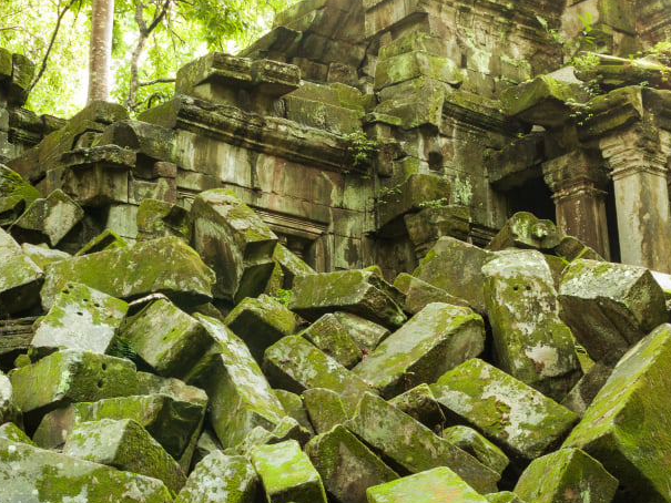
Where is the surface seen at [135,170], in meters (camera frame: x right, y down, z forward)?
(-1.66, -0.68, 7.37)

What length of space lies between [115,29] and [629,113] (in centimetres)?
982

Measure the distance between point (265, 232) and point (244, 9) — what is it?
6617 millimetres

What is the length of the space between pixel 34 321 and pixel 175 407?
1368 millimetres

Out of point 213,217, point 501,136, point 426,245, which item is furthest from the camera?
point 501,136

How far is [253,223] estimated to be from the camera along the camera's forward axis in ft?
20.8

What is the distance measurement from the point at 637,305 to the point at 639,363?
41cm

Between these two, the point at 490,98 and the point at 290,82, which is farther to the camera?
the point at 490,98

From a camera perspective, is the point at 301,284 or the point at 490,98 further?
the point at 490,98

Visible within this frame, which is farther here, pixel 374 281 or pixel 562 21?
pixel 562 21

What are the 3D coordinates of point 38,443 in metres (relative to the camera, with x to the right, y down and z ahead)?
(-1.30, 0.84, 3.90)

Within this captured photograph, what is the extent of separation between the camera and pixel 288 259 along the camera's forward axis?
21.1 ft

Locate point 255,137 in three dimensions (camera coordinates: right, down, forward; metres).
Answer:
(-0.75, -1.06, 8.39)

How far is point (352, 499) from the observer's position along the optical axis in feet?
11.8

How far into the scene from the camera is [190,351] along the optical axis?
14.6 ft

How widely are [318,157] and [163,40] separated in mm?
10577

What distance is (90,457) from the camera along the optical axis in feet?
11.3

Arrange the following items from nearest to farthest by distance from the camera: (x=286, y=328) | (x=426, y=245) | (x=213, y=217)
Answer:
(x=286, y=328) → (x=213, y=217) → (x=426, y=245)

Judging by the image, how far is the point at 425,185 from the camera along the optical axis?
339 inches

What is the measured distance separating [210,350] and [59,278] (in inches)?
49.5

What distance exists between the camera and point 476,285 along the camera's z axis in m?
5.87

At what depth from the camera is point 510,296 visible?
5084 millimetres

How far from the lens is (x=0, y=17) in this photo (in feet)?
49.0
